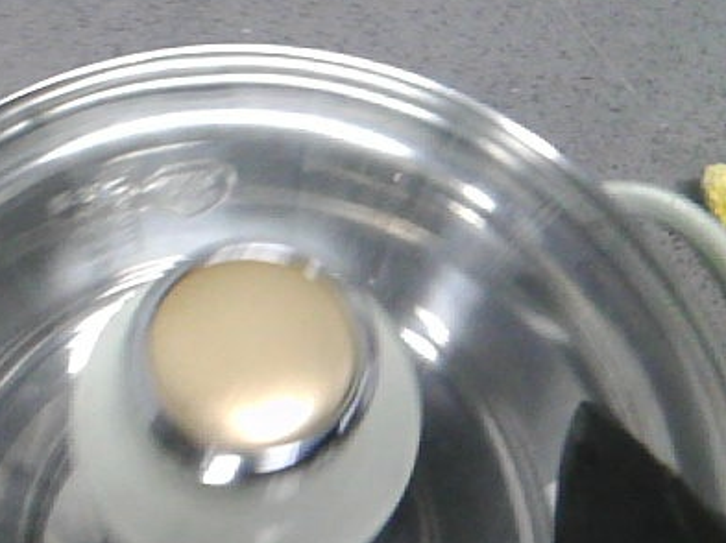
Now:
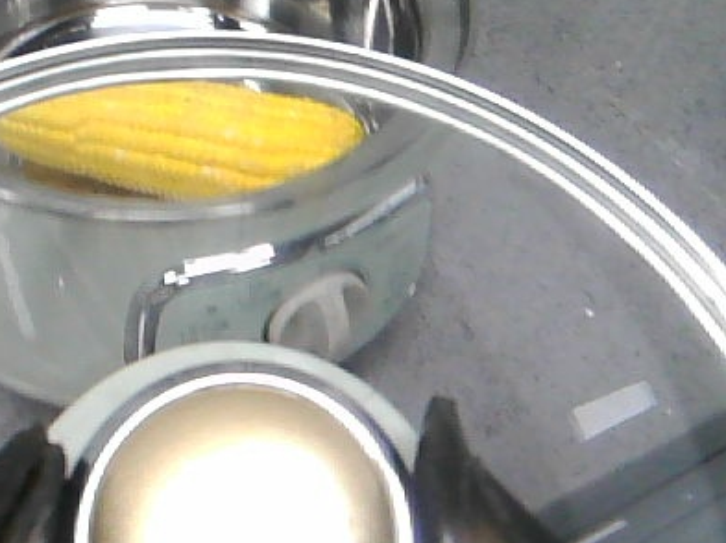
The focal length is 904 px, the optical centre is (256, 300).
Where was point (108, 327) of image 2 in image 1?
out of view
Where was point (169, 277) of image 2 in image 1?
out of view
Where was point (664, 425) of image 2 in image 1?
out of view
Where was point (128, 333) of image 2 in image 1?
out of view
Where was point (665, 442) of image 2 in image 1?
out of view
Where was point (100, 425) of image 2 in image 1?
moved
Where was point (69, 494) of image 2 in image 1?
on the gripper
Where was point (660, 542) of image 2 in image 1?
out of view
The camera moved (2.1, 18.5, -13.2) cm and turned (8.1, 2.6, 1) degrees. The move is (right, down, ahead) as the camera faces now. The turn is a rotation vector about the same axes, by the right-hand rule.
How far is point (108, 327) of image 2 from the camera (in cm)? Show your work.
Same point in image 1: out of view, so can't triangulate
Depth ≈ 30.2 cm
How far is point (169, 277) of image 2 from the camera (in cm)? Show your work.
Same point in image 1: out of view, so can't triangulate
Depth ≈ 28.2 cm
